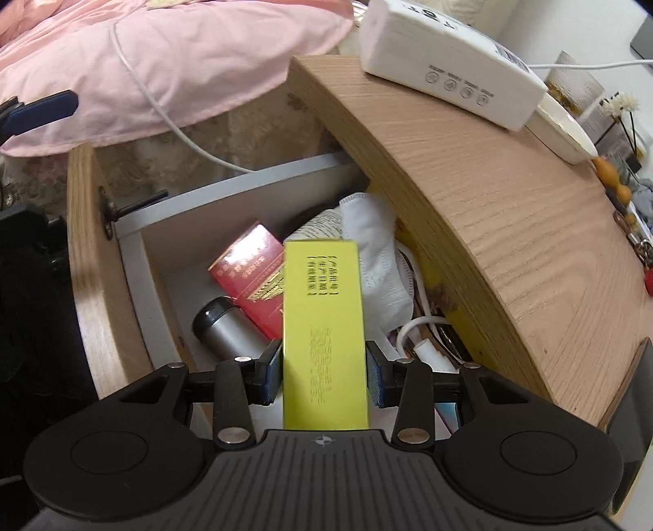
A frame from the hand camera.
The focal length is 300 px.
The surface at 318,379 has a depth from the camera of 0.116 m.
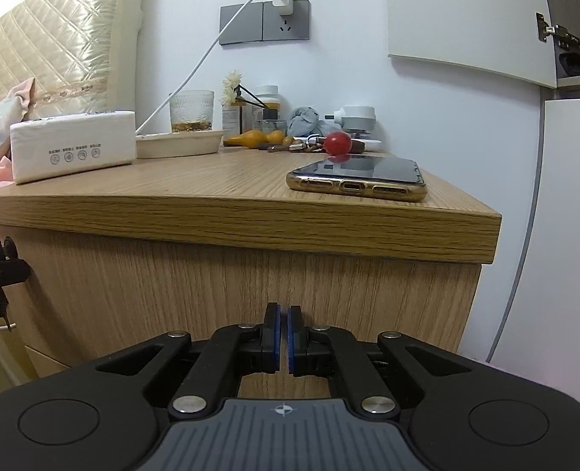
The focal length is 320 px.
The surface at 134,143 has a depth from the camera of 0.292 m.
